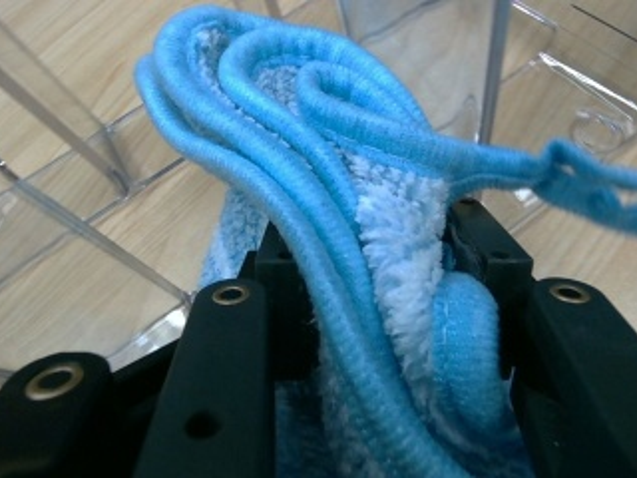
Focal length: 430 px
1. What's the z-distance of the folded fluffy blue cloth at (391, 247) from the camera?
about 2.9 inches
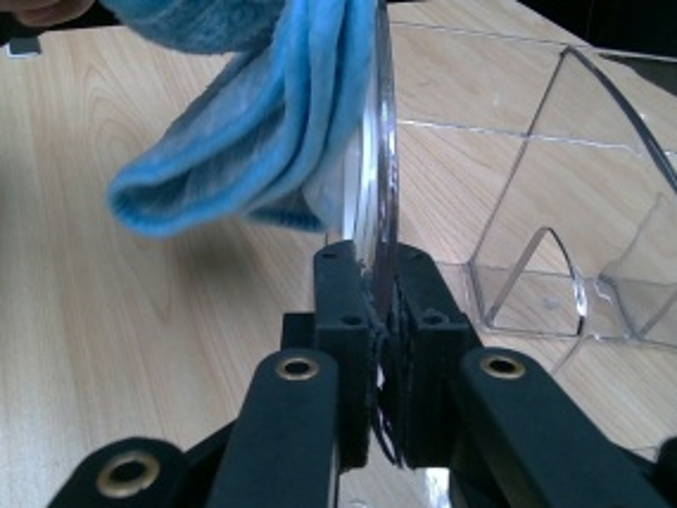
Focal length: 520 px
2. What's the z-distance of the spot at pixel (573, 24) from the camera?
about 55.4 inches
